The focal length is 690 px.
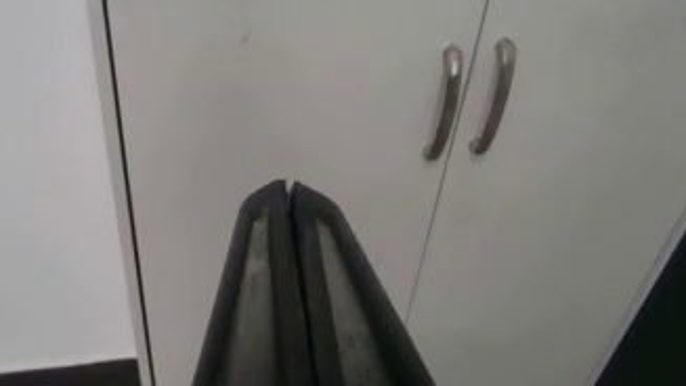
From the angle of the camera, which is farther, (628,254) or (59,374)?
(59,374)

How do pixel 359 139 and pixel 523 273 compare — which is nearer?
pixel 359 139

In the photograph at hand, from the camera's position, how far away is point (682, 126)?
563 mm

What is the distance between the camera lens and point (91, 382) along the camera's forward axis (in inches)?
36.26

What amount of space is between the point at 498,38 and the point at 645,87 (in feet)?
0.441

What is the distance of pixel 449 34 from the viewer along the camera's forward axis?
44.2 cm

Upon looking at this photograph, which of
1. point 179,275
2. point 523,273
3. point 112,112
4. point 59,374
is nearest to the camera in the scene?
point 112,112

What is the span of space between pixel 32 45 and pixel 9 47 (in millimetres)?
22

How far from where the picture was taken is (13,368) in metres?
0.884

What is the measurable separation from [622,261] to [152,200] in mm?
429

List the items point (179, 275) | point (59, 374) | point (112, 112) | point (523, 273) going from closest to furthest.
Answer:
point (112, 112)
point (179, 275)
point (523, 273)
point (59, 374)

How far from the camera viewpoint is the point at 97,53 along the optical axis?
0.367 meters

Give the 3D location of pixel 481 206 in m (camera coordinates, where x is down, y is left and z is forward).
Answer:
(0.011, -0.103, 0.551)

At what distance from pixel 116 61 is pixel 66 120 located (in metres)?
0.341

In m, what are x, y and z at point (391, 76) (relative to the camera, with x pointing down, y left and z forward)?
(-0.072, -0.028, 0.446)

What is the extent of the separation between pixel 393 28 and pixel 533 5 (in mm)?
90

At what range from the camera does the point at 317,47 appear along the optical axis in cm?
41.6

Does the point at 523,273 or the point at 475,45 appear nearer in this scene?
the point at 475,45

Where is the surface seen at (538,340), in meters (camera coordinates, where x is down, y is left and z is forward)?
(0.145, -0.186, 0.698)

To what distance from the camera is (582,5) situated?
46.1 centimetres

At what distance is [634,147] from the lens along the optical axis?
560mm

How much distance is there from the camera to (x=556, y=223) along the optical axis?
0.592 metres

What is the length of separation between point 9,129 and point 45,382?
0.409 meters
